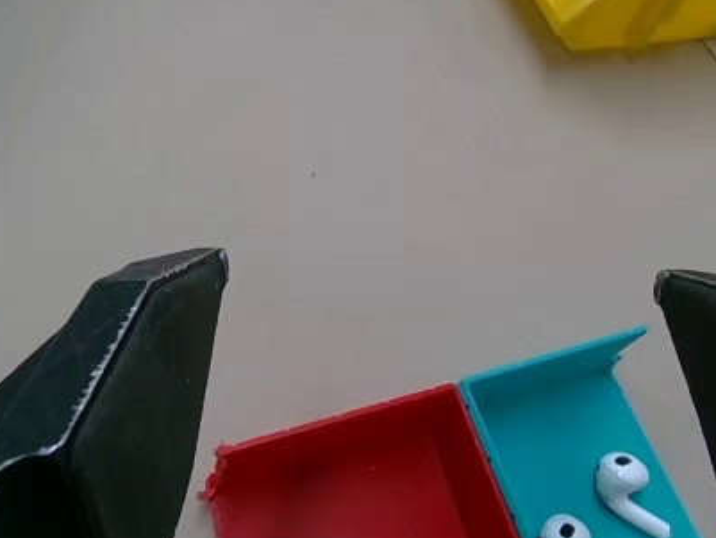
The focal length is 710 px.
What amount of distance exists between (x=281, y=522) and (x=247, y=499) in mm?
11

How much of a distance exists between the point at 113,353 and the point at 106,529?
1.5 centimetres

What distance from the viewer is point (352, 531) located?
19.6 cm

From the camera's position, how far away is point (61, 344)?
0.225 ft

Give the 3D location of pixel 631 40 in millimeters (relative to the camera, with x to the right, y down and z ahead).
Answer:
(132, -111, 329)

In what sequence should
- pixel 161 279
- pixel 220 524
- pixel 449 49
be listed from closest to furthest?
pixel 161 279
pixel 220 524
pixel 449 49

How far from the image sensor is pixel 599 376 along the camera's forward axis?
0.24 meters

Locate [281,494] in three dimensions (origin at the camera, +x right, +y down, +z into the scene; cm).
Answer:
(-2.1, 6.2, 19.8)

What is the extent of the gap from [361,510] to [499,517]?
0.127 feet

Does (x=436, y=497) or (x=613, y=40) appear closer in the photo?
(x=436, y=497)

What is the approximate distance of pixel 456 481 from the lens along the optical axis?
20.3 centimetres

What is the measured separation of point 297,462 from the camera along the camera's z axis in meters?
0.20

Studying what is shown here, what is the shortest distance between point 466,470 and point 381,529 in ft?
0.09

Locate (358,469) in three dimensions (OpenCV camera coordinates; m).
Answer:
(0.000, 0.057, 0.205)

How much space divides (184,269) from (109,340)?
2.1cm

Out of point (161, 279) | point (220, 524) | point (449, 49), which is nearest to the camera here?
point (161, 279)

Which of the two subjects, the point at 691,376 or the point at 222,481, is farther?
the point at 222,481

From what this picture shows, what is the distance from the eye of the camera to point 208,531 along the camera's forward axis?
0.625 feet

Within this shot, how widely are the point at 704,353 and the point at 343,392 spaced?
140mm

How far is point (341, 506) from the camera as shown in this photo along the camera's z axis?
0.20 m

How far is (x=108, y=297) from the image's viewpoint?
75 millimetres

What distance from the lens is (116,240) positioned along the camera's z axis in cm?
23.2

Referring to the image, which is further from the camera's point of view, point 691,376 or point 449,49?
point 449,49
